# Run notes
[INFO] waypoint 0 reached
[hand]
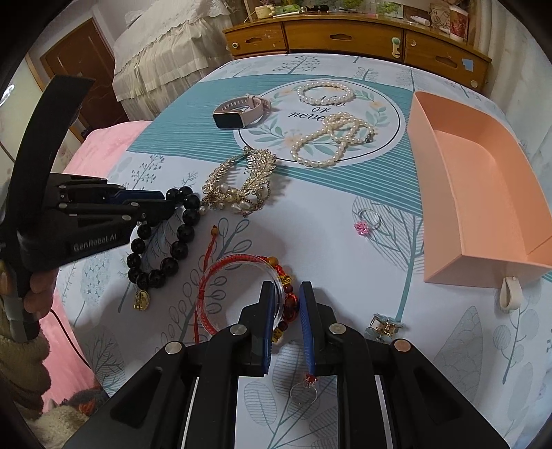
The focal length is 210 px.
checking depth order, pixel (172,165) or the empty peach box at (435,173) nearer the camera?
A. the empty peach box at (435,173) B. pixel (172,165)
A

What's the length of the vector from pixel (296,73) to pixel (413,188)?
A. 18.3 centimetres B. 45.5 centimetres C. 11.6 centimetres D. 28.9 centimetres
D

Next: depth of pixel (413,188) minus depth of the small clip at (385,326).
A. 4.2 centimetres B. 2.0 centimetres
A

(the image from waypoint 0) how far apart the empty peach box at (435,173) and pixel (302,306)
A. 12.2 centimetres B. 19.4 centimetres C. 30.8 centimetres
A

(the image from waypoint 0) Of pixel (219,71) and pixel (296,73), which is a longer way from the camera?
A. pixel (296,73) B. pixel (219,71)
B

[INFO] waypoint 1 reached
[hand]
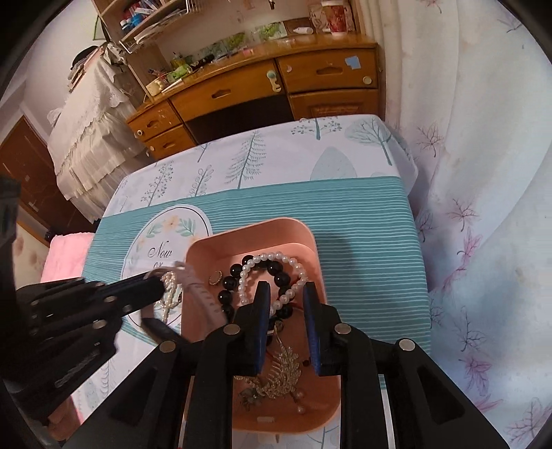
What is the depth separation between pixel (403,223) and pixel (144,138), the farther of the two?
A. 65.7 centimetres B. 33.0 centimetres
A

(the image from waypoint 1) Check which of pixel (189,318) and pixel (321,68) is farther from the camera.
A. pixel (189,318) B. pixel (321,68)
B

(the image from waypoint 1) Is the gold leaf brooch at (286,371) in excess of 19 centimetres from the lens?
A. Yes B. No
B

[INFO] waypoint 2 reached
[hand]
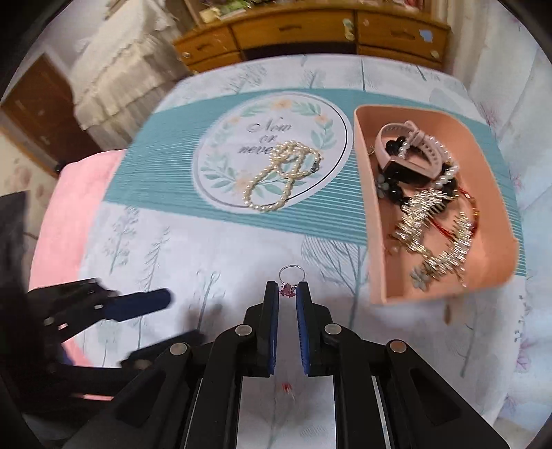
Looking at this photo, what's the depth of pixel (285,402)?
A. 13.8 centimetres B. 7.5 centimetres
A

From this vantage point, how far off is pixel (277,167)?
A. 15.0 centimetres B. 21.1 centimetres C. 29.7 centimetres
B

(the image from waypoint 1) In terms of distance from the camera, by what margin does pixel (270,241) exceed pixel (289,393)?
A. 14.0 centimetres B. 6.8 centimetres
B

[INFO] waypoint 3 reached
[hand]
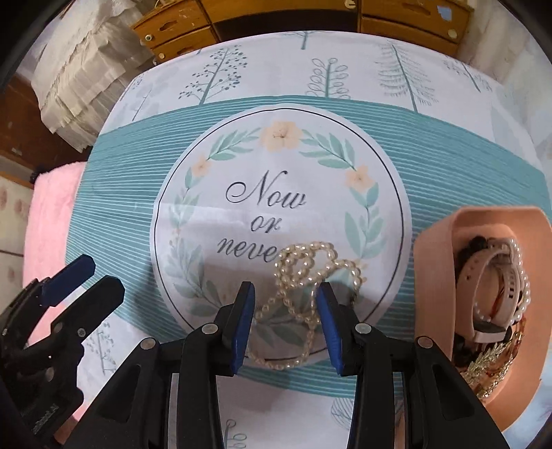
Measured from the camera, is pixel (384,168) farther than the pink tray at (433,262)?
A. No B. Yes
B

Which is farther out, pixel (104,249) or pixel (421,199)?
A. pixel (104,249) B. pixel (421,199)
A

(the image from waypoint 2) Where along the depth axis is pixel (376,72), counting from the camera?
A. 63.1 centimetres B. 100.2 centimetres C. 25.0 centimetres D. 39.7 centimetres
C

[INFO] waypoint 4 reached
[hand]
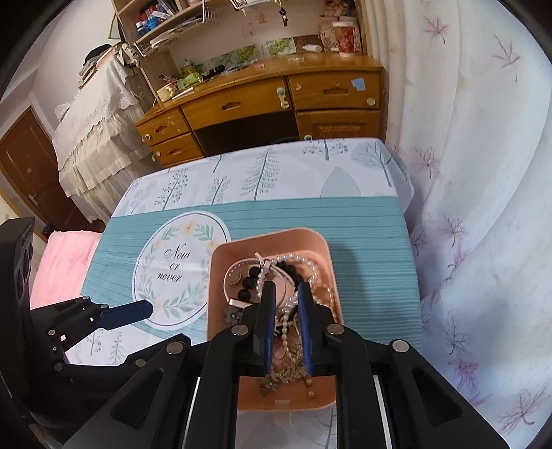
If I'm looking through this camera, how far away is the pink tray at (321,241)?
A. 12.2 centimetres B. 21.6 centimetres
B

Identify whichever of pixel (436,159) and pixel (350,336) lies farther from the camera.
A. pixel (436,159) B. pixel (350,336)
A

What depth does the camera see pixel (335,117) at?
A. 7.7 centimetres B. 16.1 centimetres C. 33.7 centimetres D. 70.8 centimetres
D

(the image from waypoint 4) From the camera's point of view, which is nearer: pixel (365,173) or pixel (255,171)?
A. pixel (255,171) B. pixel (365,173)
B

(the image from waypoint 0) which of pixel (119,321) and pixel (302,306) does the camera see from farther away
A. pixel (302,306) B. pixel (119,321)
B

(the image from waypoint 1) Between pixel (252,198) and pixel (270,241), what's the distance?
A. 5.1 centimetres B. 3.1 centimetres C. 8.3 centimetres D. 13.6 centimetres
C

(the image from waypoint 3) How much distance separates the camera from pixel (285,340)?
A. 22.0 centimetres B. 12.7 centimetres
B

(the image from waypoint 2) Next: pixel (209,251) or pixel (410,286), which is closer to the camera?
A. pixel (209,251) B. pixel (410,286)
B

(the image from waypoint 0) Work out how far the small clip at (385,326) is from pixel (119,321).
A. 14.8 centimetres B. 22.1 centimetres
B

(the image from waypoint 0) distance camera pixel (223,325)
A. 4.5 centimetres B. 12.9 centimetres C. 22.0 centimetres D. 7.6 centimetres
B

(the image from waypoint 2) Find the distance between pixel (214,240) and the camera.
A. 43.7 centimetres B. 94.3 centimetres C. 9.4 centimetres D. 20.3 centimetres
D

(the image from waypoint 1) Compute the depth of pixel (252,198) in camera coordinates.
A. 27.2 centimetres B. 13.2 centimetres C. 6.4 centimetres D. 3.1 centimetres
A

